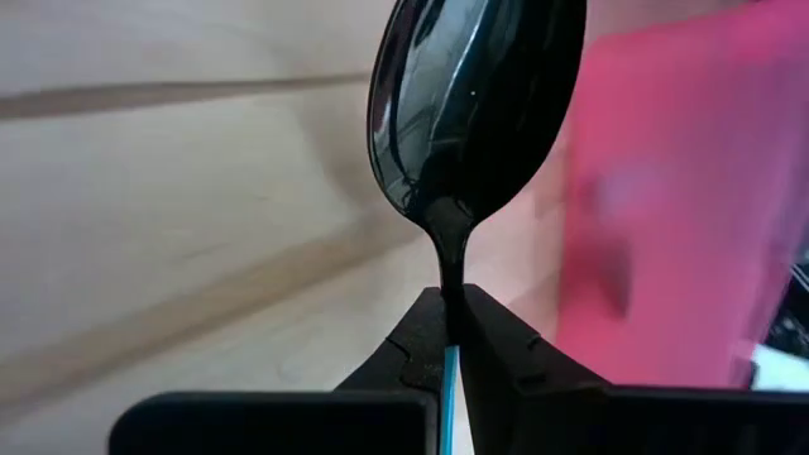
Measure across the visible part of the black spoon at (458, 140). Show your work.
Real size ≈ 4.3 cm
Edge pixels: (368, 114), (540, 164)
Size in the image = √((540 - 368)² + (164 - 114)²) = 179 px
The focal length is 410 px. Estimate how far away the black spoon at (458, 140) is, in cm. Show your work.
Depth = focal length · real size / size in the image = 410 · 4.3 / 179 = 9.8 cm
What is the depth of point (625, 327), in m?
0.169
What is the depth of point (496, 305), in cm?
9.1
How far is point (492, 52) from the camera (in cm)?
8.8
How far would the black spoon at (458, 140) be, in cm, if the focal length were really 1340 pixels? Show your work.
Depth = focal length · real size / size in the image = 1340 · 4.3 / 179 = 32.2 cm
